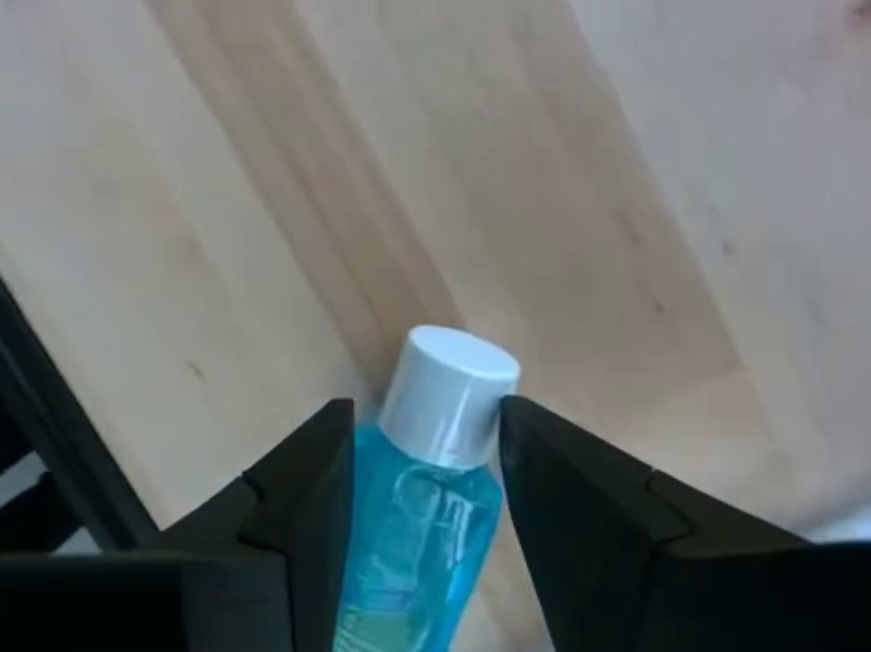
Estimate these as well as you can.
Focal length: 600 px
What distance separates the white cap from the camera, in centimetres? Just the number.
10.8
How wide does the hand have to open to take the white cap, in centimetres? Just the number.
2.1
